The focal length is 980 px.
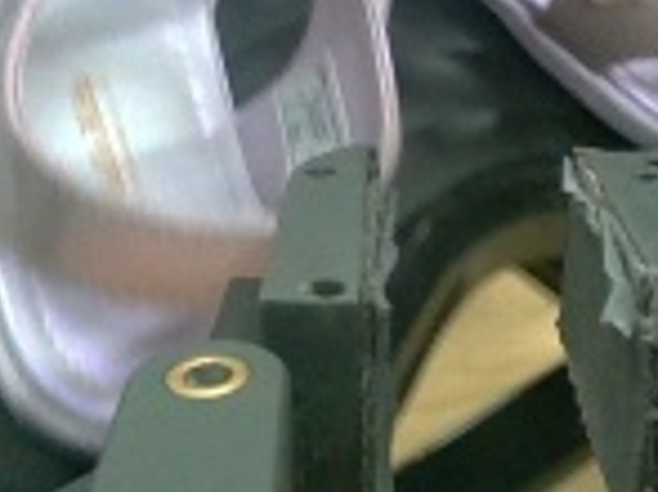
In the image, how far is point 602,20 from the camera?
21.7cm

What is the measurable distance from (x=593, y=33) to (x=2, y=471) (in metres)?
0.156

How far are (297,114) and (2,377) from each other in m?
0.065

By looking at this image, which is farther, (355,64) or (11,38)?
(355,64)

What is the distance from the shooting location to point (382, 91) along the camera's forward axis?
15.6 centimetres

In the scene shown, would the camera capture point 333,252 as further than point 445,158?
No

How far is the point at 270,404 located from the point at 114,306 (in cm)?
8.6

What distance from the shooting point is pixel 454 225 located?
0.201 m

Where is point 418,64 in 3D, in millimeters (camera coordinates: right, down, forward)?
(22, -43, 232)

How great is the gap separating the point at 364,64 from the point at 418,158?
5.8 cm

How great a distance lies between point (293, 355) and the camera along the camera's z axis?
87 mm

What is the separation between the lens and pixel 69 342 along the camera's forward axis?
158mm

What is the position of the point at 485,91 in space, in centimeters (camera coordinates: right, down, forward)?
(3.8, -3.7, 23.2)

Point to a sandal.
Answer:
[91,114]

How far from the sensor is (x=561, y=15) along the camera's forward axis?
0.739 feet

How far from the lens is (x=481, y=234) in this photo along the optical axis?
0.666ft

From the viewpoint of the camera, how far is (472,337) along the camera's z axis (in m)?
0.334

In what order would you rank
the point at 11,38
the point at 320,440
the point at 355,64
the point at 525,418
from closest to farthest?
1. the point at 320,440
2. the point at 11,38
3. the point at 355,64
4. the point at 525,418
